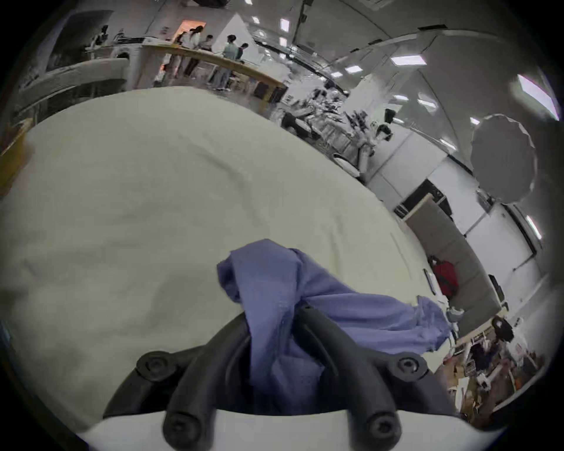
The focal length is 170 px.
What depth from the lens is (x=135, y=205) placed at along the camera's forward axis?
0.135 metres

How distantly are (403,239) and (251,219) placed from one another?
0.909 metres

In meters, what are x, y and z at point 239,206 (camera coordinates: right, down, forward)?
(-0.059, -0.027, 0.227)

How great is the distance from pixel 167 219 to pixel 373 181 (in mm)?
3767

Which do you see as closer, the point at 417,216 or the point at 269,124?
the point at 269,124

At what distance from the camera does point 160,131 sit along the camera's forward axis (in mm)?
242

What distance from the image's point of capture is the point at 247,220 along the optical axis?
21.9 cm

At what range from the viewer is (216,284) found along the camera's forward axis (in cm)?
14.0

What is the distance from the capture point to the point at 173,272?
123 mm

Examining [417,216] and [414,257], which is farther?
[417,216]

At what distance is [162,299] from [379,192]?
11.777 feet

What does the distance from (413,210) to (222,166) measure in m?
1.613

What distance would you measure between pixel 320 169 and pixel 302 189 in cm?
30.8

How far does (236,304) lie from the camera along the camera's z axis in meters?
0.138

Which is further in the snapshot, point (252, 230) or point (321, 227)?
point (321, 227)

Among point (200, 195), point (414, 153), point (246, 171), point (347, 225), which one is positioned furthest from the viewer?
point (414, 153)

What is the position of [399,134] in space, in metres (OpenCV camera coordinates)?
(2.566, -2.002, 2.686)

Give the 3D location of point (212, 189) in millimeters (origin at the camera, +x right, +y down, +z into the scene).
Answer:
(-99, -52, 221)

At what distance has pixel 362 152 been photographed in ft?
7.575

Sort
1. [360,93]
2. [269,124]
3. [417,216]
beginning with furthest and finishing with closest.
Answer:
[360,93] → [417,216] → [269,124]

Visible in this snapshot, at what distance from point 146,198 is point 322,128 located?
16.827 feet

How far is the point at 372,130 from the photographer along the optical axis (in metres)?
2.042

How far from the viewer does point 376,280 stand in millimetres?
305
